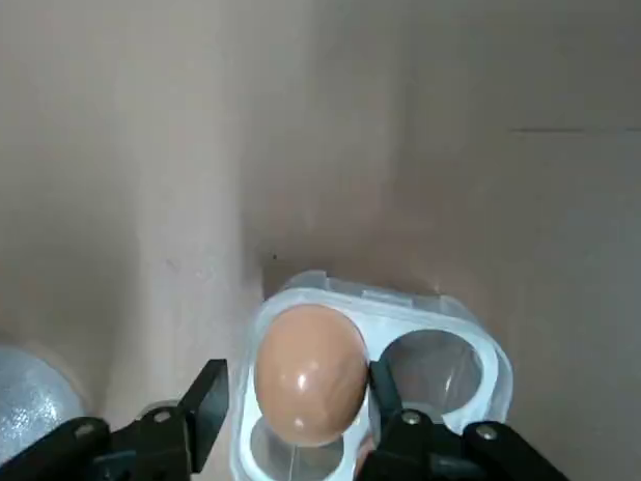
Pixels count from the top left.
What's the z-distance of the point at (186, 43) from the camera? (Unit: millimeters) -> It's roughly 175mm from the lens.
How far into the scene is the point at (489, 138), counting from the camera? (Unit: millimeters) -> Maybe 169mm.
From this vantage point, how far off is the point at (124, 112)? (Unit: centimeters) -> It's roughly 18.4cm from the lens.
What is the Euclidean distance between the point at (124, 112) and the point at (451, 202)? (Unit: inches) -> 6.0in
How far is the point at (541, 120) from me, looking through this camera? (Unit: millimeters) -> Roughly 165mm from the viewpoint.
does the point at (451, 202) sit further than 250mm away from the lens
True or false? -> false
